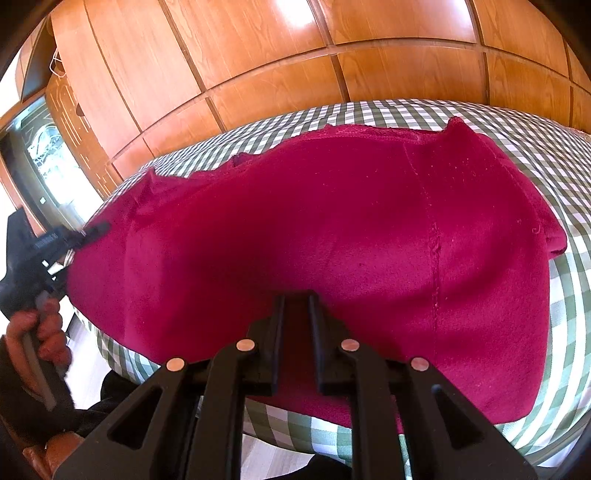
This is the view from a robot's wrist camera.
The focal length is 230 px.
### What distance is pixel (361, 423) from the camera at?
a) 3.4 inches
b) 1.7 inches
b)

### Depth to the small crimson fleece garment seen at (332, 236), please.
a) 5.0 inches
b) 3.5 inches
a)

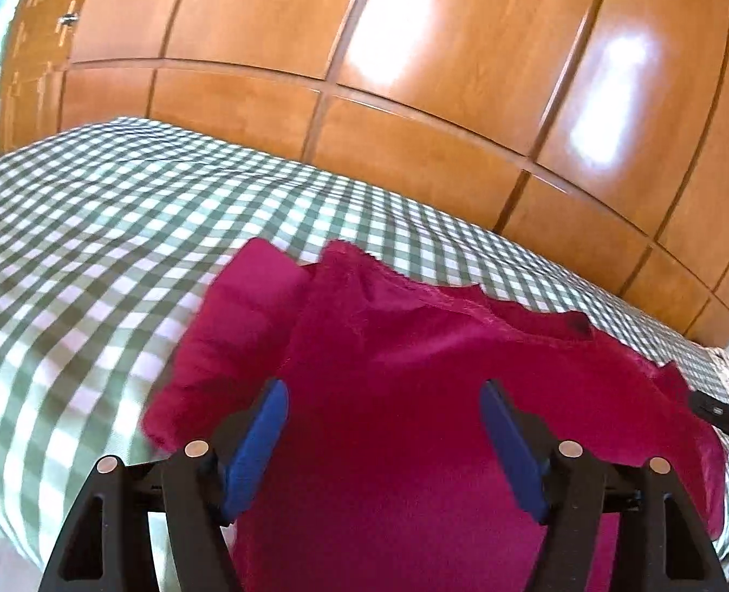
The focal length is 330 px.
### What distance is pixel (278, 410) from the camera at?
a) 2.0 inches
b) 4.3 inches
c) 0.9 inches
b)

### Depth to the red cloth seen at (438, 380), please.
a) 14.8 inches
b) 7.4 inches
b)

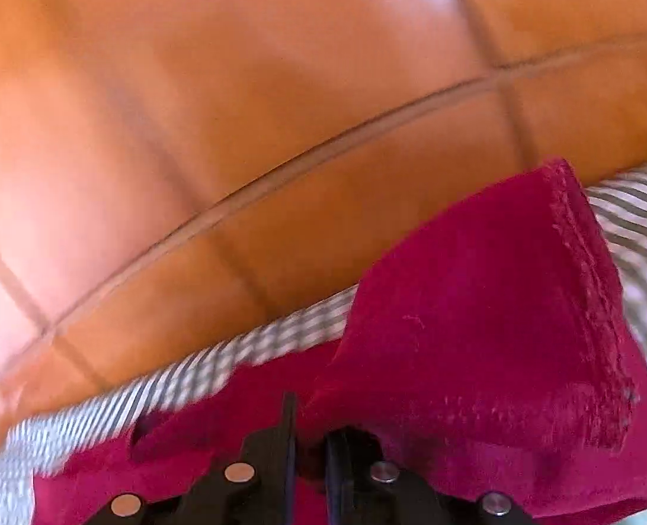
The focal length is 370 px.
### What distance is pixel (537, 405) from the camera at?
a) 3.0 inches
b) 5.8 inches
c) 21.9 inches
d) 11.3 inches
a)

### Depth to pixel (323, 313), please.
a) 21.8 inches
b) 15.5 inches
b)

